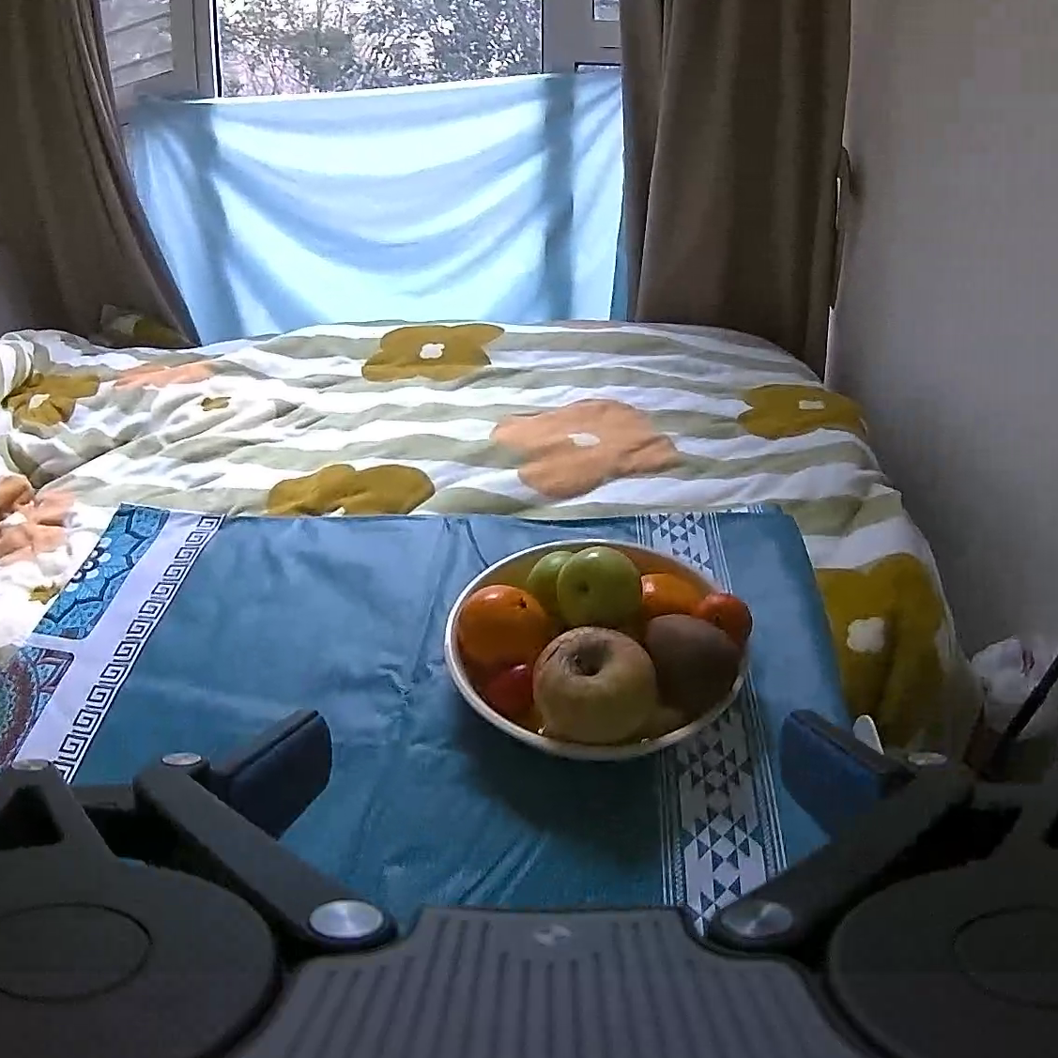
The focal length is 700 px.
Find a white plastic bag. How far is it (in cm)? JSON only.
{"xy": [1011, 667], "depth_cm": 80.7}
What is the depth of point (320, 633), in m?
0.510
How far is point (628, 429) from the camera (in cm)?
114.3
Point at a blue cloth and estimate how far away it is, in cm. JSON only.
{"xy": [329, 615], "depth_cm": 52.5}
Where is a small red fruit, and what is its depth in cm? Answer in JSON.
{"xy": [725, 611], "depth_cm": 43.6}
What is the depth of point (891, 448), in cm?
128.9
